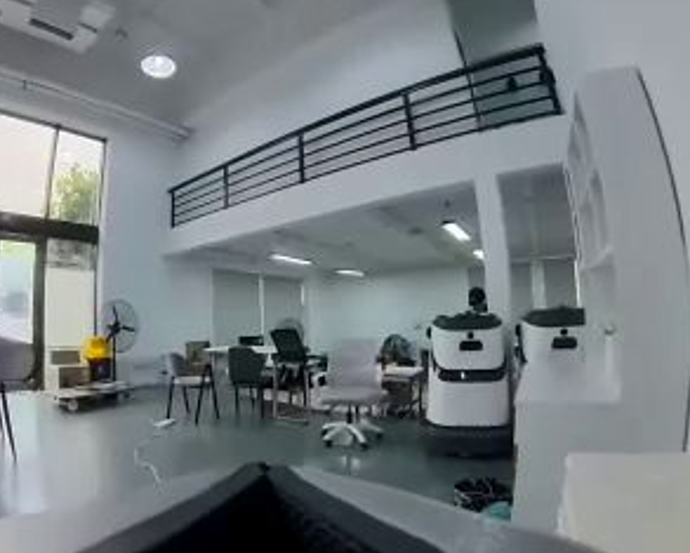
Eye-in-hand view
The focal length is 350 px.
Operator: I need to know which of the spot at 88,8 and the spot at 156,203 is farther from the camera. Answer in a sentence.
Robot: The farther one is the spot at 156,203.
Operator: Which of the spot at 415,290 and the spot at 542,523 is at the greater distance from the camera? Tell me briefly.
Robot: the spot at 415,290
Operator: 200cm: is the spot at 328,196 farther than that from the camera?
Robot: yep
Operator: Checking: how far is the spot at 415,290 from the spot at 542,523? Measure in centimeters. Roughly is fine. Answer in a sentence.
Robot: I'd say 468cm.
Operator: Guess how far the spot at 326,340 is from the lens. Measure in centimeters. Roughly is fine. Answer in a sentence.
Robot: The depth is 592cm.
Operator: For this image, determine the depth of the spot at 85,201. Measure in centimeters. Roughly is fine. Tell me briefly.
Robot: 444cm.
